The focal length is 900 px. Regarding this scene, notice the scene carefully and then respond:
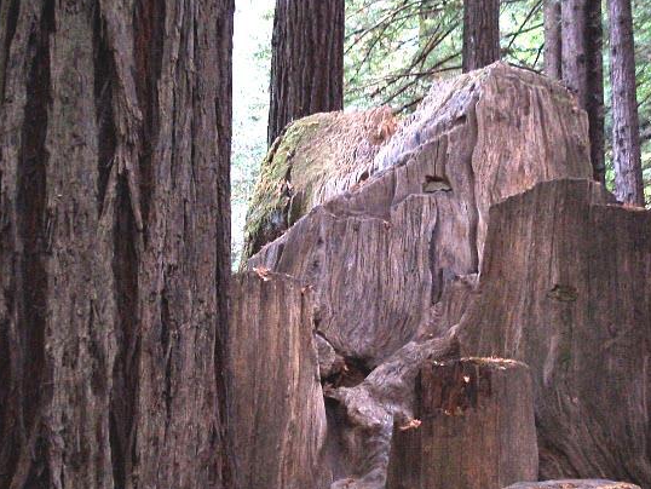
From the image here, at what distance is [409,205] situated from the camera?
5.08 meters

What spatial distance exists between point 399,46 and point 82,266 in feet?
46.4

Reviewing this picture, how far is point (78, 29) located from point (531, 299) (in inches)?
94.0

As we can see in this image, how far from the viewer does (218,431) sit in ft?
7.62

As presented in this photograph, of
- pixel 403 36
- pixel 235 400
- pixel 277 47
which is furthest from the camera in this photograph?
pixel 403 36

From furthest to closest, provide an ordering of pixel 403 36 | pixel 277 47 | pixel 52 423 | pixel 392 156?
pixel 403 36, pixel 277 47, pixel 392 156, pixel 52 423

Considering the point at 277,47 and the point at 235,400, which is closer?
the point at 235,400

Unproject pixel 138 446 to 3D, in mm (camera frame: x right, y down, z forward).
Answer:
(-434, 470, 2121)

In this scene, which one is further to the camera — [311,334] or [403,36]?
[403,36]

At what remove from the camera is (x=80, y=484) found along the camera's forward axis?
6.76 ft

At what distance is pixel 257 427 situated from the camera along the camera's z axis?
3.82m

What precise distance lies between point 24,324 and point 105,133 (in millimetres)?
471

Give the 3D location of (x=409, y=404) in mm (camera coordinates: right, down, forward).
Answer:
(411, 784, 4380)

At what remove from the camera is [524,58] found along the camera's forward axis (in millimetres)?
19851

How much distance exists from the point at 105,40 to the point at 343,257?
10.00ft

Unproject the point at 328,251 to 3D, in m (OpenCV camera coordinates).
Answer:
(0.02, 0.04, 5.09)

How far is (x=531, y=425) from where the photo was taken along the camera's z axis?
3250 millimetres

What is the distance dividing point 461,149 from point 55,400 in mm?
3558

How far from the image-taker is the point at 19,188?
209cm

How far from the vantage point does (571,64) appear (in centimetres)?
1245

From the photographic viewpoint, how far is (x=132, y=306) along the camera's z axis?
2125 millimetres

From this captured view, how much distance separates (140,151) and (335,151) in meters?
4.24

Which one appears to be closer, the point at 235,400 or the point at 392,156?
the point at 235,400
